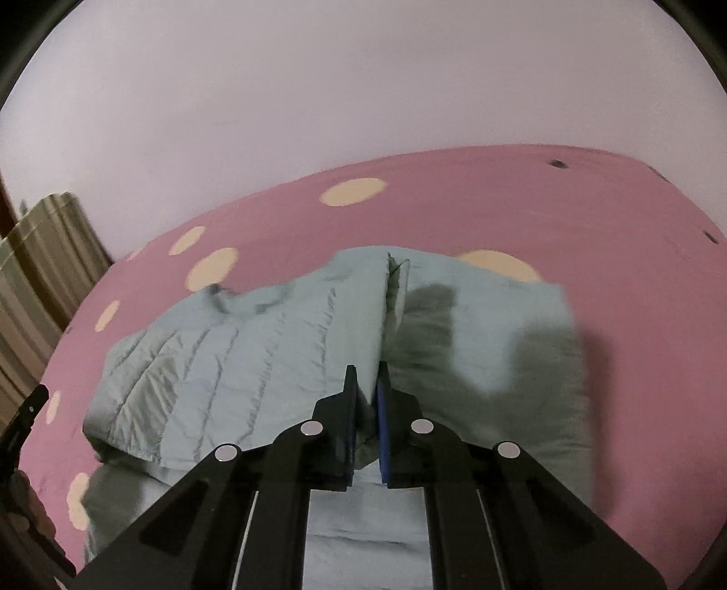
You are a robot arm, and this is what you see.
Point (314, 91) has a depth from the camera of 17.8 inches.
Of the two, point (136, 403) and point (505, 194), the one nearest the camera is point (136, 403).
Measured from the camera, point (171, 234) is 25.8 inches away.
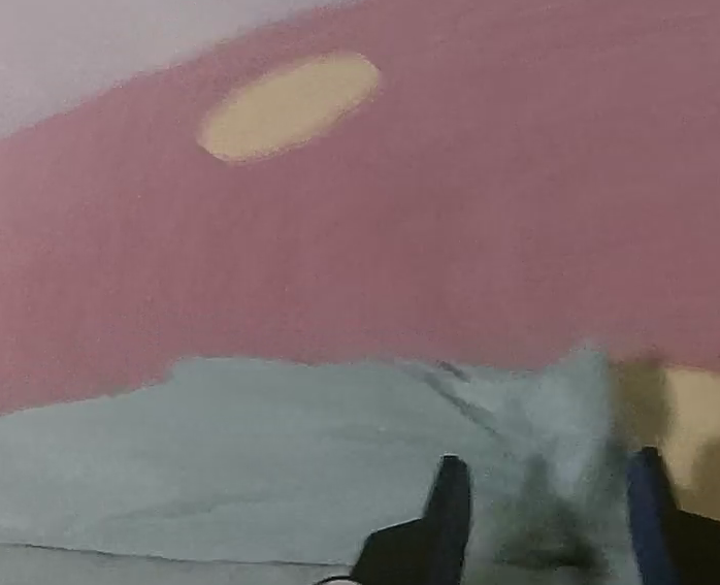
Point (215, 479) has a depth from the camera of 7.5 inches.
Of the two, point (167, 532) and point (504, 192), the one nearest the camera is point (167, 532).
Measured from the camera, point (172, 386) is 8.7 inches away.
